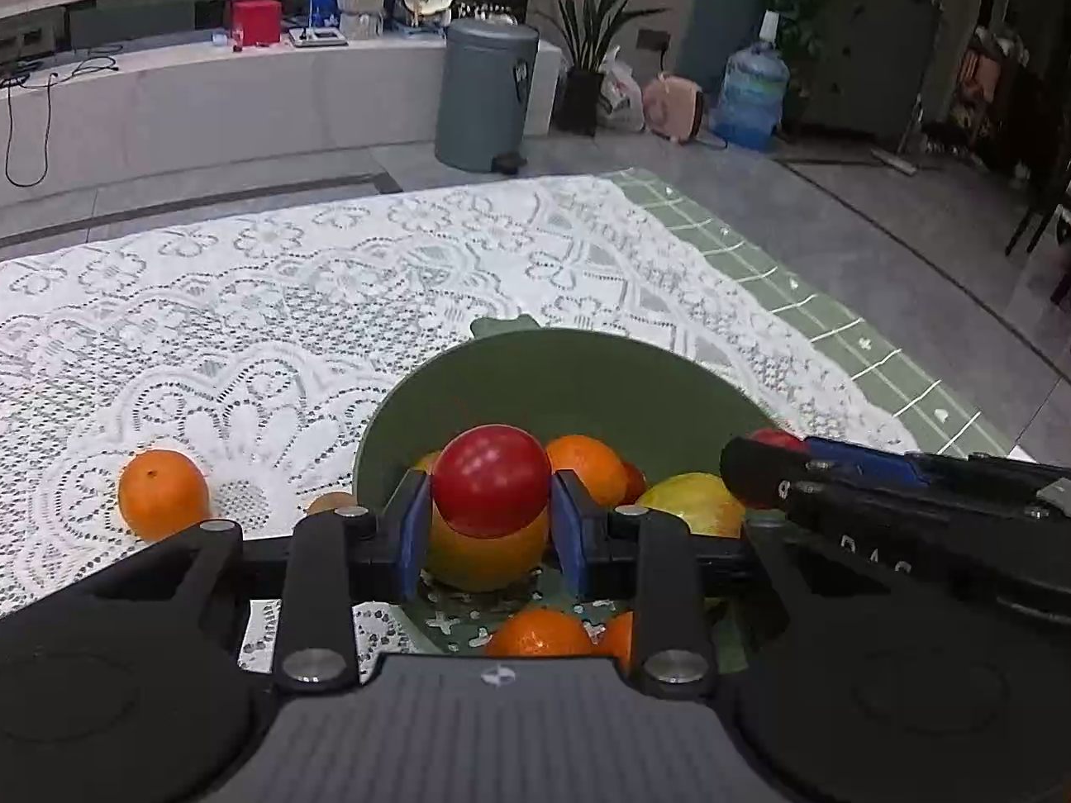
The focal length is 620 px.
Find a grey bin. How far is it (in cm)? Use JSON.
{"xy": [487, 58], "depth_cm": 149.5}
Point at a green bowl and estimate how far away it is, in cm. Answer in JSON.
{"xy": [652, 405], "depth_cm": 31.3}
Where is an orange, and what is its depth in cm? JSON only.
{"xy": [161, 487], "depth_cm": 25.1}
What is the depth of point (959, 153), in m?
3.466
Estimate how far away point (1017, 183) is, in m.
3.376
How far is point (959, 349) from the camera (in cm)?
137.7
